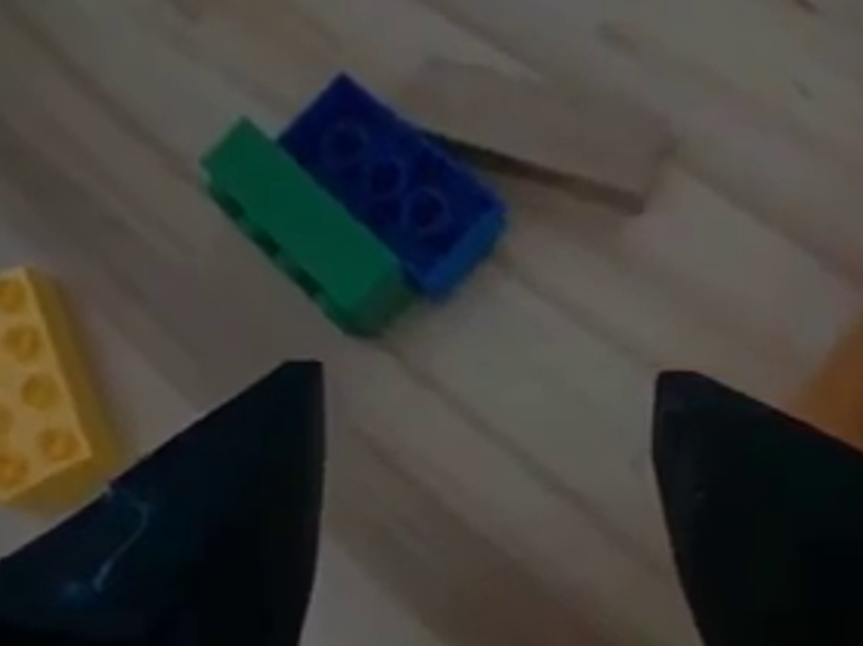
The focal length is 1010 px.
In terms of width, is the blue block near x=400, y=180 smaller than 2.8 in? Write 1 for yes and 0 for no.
1
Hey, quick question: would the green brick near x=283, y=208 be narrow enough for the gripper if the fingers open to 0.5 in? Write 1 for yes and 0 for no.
0
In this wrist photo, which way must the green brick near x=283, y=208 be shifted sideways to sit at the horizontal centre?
right
